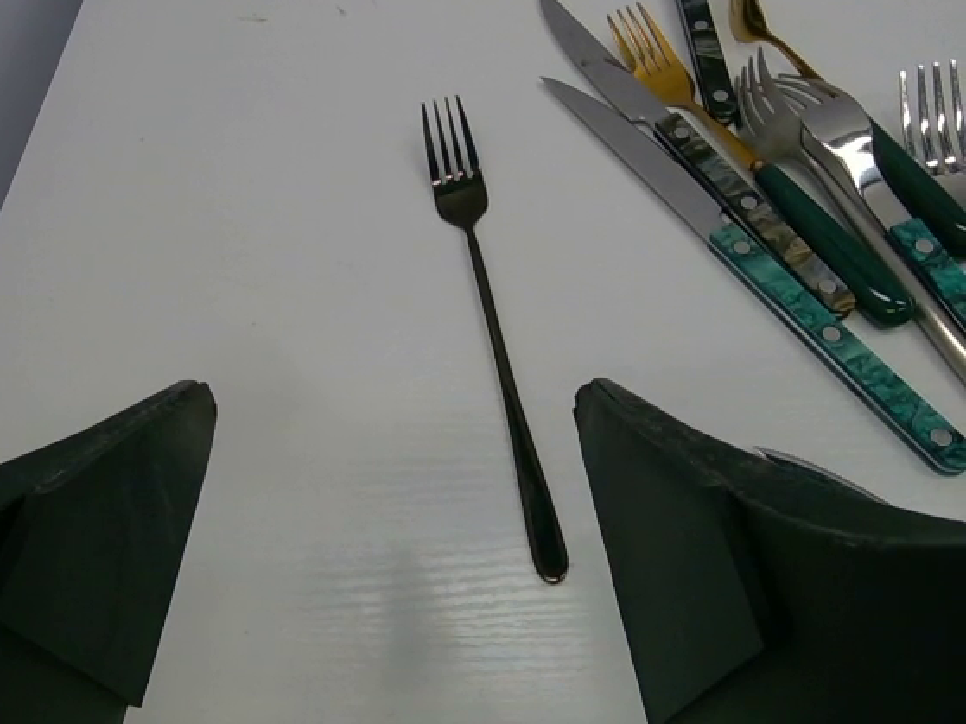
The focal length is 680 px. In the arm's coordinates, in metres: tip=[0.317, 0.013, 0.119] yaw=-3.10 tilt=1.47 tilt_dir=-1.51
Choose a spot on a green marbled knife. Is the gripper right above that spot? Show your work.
Green marbled knife: at (871, 379)
Where the gripper would land: (458, 528)
Offset right in the image ≈ 0.146 m
Offset up in the image ≈ 0.040 m
Image right, in the arm's axes = (cos(yaw), sin(yaw)) = (cos(-3.10), sin(-3.10)) = (-0.999, -0.042)
Image up, in the arm's axes = (-sin(yaw), cos(yaw)) = (0.042, -0.999)
Move = offset right · image right + offset up · image up = 0.146 · (-0.999, -0.042) + 0.040 · (0.042, -0.999) = (-0.144, -0.046) m
New position = tip + move = (0.317, 0.013) + (-0.144, -0.046) = (0.173, -0.033) m
Length of the move = √((-0.144)² + (-0.046)²) = 0.151 m
Lined up (within 0.02 m)? 0.151 ≥ 0.02, so no
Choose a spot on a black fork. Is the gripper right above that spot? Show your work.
Black fork: at (460, 187)
Where the gripper would land: (458, 528)
Offset right in the image ≈ 0.008 m
Offset up in the image ≈ 0.150 m
Image right, in the arm's axes = (cos(yaw), sin(yaw)) = (cos(-3.10), sin(-3.10)) = (-0.999, -0.042)
Image up, in the arm's axes = (-sin(yaw), cos(yaw)) = (0.042, -0.999)
Move = offset right · image right + offset up · image up = 0.008 · (-0.999, -0.042) + 0.150 · (0.042, -0.999) = (-0.002, -0.150) m
New position = tip + move = (0.317, 0.013) + (-0.002, -0.150) = (0.315, -0.137) m
Length of the move = √((-0.002)² + (-0.150)²) = 0.150 m
Lined up (within 0.02 m)? 0.150 ≥ 0.02, so no
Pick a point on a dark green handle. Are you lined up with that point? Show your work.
Dark green handle: at (883, 299)
Where the gripper would land: (458, 528)
Offset right in the image ≈ 0.158 m
Offset up in the image ≈ 0.068 m
Image right, in the arm's axes = (cos(yaw), sin(yaw)) = (cos(-3.10), sin(-3.10)) = (-0.999, -0.042)
Image up, in the arm's axes = (-sin(yaw), cos(yaw)) = (0.042, -0.999)
Move = offset right · image right + offset up · image up = 0.158 · (-0.999, -0.042) + 0.068 · (0.042, -0.999) = (-0.155, -0.075) m
New position = tip + move = (0.317, 0.013) + (-0.155, -0.075) = (0.162, -0.062) m
Length of the move = √((-0.155)² + (-0.075)²) = 0.172 m
Lined up (within 0.02 m)? 0.172 ≥ 0.02, so no
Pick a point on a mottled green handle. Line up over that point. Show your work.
Mottled green handle: at (714, 171)
Where the gripper would land: (458, 528)
Offset right in the image ≈ 0.116 m
Offset up in the image ≈ 0.138 m
Image right, in the arm's axes = (cos(yaw), sin(yaw)) = (cos(-3.10), sin(-3.10)) = (-0.999, -0.042)
Image up, in the arm's axes = (-sin(yaw), cos(yaw)) = (0.042, -0.999)
Move = offset right · image right + offset up · image up = 0.116 · (-0.999, -0.042) + 0.138 · (0.042, -0.999) = (-0.110, -0.143) m
New position = tip + move = (0.317, 0.013) + (-0.110, -0.143) = (0.207, -0.130) m
Length of the move = √((-0.110)² + (-0.143)²) = 0.180 m
Already lined up (within 0.02 m)? 0.180 ≥ 0.02, so no
